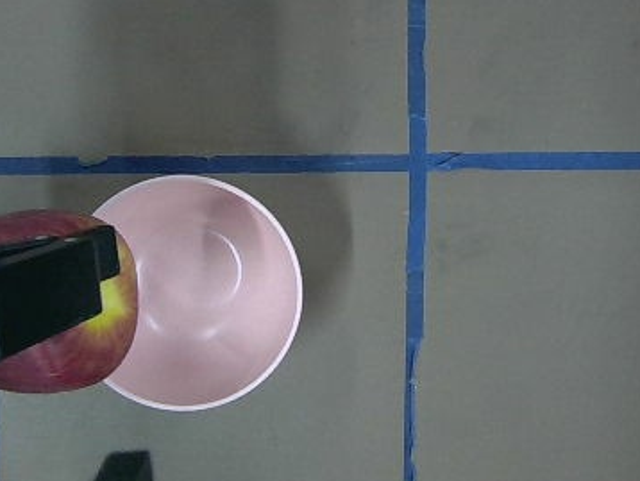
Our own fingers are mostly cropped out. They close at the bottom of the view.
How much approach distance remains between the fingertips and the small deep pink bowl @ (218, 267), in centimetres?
30.7cm
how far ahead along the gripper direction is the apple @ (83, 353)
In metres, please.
0.171m
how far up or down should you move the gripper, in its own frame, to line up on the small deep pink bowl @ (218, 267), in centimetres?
Down: 3.1cm
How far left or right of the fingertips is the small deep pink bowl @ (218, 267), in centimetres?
Left: 8.3cm
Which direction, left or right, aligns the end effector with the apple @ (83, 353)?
Left
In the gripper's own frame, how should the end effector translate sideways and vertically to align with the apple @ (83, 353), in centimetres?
Left: 11.7cm, then down: 3.6cm
